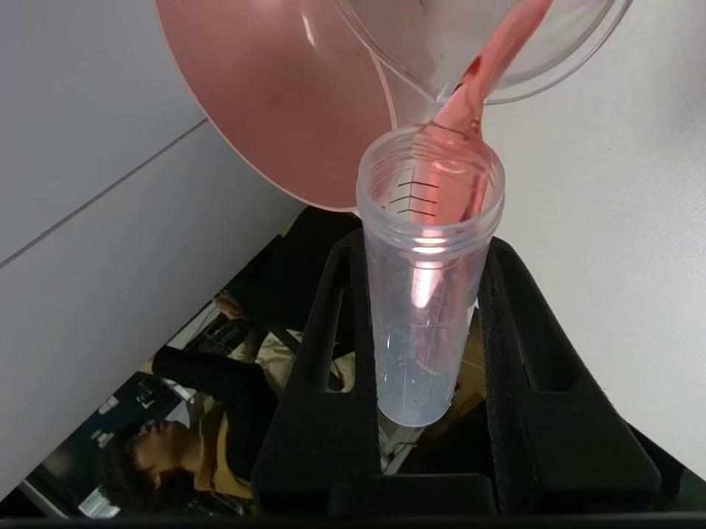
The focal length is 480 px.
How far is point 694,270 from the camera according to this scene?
9.18 inches

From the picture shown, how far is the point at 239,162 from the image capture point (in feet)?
1.79

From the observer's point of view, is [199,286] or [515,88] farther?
[199,286]

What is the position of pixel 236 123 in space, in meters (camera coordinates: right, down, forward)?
(-0.069, -0.084, 0.286)

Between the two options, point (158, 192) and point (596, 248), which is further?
point (158, 192)

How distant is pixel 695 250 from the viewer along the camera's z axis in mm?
226

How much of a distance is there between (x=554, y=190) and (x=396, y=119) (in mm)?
122

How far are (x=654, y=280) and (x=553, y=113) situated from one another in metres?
0.11

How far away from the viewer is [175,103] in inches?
15.57

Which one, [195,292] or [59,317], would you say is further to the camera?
[195,292]

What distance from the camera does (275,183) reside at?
28.6 centimetres

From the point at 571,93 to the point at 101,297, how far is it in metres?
0.46

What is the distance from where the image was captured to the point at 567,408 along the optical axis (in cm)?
7.3

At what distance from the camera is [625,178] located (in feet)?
0.74

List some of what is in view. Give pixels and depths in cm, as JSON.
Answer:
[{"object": "container", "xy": [565, 40], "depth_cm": 19.9}]

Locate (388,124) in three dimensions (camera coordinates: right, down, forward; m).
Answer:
(0.021, -0.081, 0.274)

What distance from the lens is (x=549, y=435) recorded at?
0.226ft

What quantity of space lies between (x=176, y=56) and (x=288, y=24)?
0.07 m
